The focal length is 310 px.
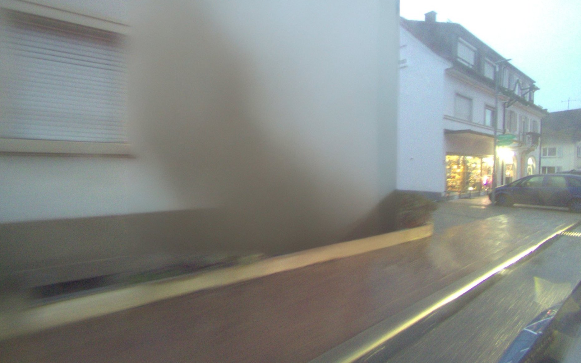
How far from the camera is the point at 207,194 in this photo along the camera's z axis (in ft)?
14.3

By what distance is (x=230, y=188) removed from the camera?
4.56 metres

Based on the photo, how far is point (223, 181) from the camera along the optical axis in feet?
14.7

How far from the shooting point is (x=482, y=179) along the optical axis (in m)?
21.0

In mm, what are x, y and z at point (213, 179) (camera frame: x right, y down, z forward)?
(-1112, -33, 4407)

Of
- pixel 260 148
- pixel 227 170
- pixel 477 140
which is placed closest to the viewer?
pixel 227 170

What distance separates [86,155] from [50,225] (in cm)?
81

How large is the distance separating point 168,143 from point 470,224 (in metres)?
8.55

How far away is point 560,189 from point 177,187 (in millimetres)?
16289

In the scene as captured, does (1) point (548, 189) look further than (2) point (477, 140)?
No

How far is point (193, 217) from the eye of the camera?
13.2 feet

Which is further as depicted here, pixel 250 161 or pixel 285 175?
pixel 285 175

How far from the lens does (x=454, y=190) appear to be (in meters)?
17.0

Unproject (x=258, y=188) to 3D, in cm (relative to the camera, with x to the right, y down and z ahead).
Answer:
(-51, 10, 482)

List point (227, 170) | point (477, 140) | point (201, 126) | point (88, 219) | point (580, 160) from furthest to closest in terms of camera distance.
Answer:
point (580, 160), point (477, 140), point (227, 170), point (201, 126), point (88, 219)

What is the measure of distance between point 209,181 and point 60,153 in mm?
1747

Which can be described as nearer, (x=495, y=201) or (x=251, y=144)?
(x=251, y=144)

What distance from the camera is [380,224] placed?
23.4ft

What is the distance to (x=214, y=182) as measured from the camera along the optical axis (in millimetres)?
4424

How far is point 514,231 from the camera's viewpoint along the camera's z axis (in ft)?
26.3

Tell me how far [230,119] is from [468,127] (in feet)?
59.9

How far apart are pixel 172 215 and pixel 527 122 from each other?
3245 centimetres

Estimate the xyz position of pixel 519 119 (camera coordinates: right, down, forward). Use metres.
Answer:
(18.33, -4.79, 24.98)
